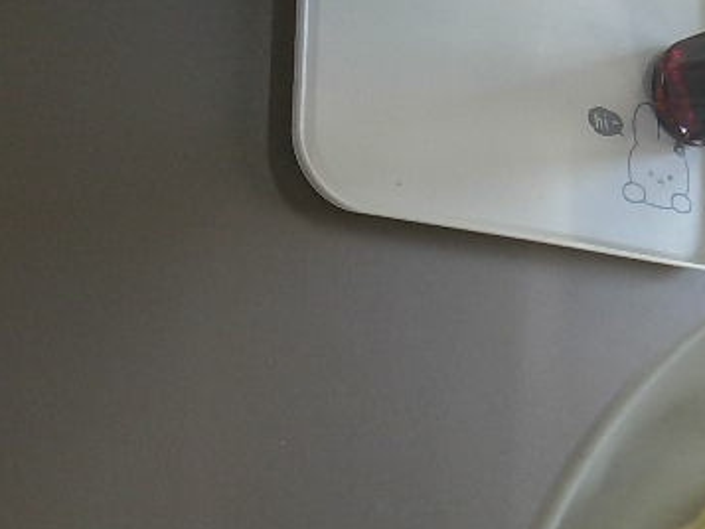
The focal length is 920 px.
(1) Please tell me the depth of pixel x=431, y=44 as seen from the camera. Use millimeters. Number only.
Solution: 474
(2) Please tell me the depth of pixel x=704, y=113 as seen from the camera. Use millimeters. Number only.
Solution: 530
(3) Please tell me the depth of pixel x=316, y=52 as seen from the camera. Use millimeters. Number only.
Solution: 438
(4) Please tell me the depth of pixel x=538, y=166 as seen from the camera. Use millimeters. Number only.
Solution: 501
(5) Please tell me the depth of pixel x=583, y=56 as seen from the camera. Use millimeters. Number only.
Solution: 528
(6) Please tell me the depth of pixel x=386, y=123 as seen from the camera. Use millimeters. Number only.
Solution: 454
